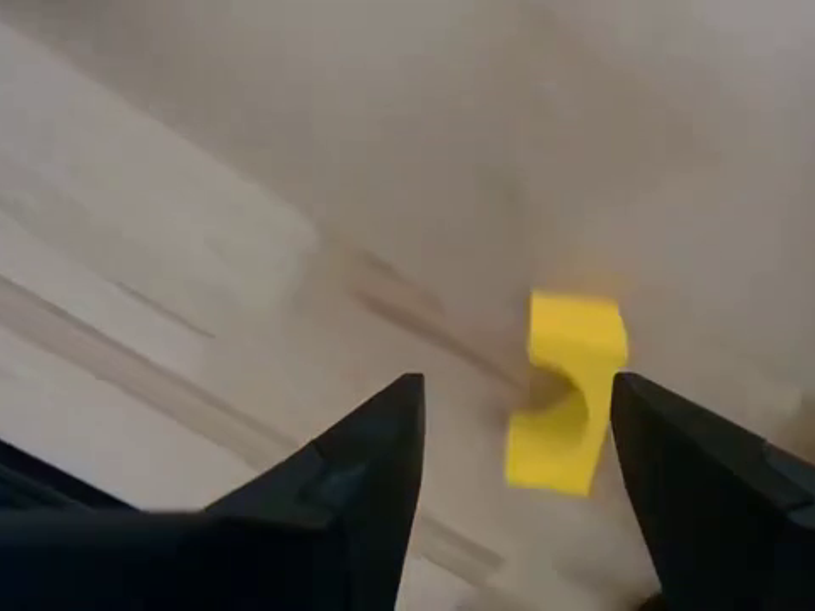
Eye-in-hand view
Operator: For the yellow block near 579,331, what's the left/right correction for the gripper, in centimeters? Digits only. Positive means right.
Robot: +2.3
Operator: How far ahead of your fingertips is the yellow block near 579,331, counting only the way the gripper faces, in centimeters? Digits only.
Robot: 6.2
